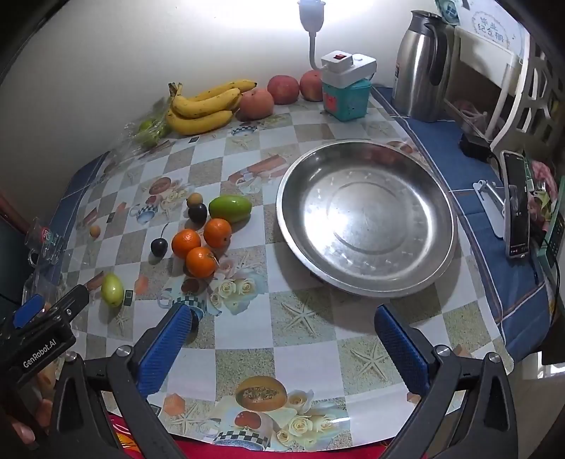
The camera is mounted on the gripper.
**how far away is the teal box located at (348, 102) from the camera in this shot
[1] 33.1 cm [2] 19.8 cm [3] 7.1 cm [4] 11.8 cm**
1

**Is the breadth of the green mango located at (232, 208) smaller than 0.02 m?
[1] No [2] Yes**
1

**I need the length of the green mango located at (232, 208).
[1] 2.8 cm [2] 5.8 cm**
2

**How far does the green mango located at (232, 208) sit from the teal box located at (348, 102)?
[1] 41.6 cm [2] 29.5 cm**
2

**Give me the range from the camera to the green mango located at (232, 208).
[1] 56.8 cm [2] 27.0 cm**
2

